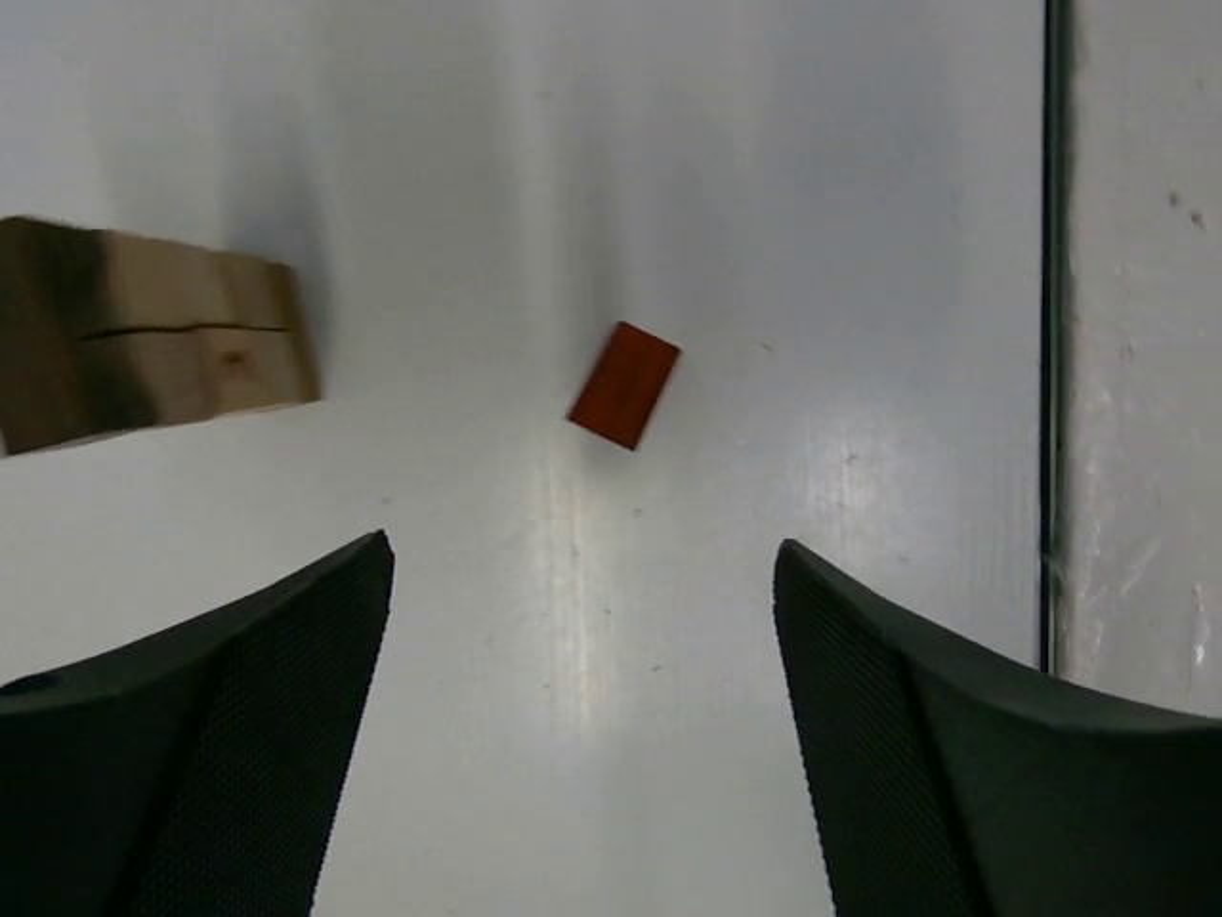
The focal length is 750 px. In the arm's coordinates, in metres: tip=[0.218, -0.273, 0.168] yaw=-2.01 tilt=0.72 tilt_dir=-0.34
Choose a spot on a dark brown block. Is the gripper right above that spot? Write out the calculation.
Dark brown block: pixel (621, 392)
Spot straight below the gripper: (630, 443)
Gap right in the image ≈ -0.003 m
Gap up in the image ≈ 0.021 m
Image right, in the arm's axes = (cos(yaw), sin(yaw)) = (cos(-2.01), sin(-2.01)) = (-0.425, -0.905)
Image up, in the arm's axes = (-sin(yaw), cos(yaw)) = (0.905, -0.425)
Move = gap right × image right + gap up × image up = -0.003 × (-0.425, -0.905) + 0.021 × (0.905, -0.425) = (0.020, -0.006) m
Target = tip + move = (0.218, -0.273) + (0.020, -0.006) = (0.238, -0.279) m
Distance to move = √(0.020² + (-0.006)²) = 0.021 m
Lined up (within 0.02 m)? 0.021 ≥ 0.02, so no
